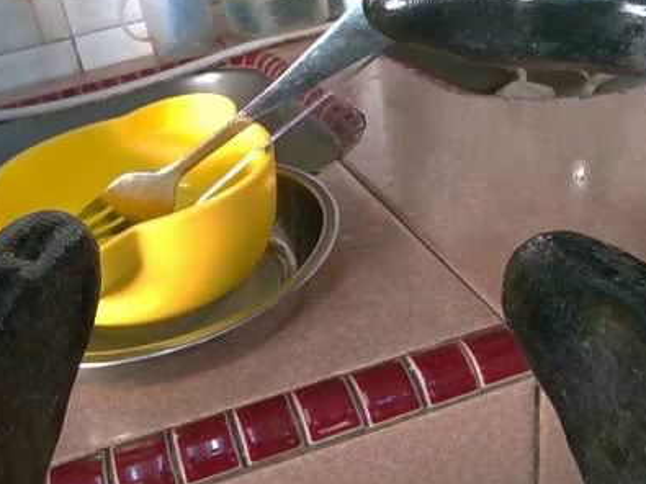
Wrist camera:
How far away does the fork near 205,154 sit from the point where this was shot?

about 25.7 cm

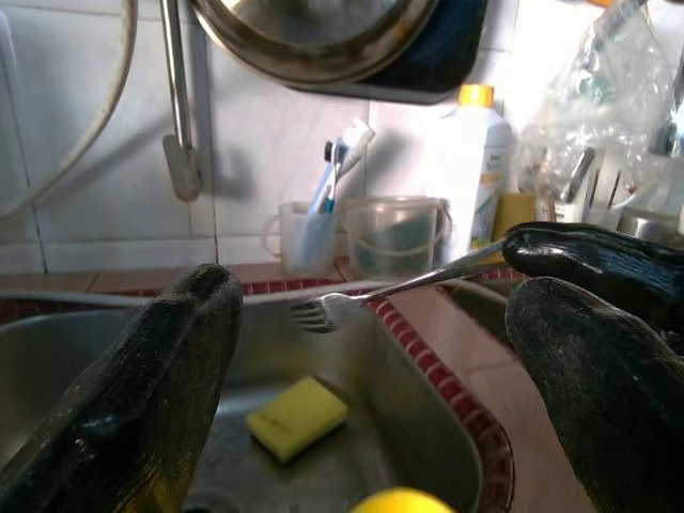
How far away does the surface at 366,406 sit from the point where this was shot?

about 48.1 cm

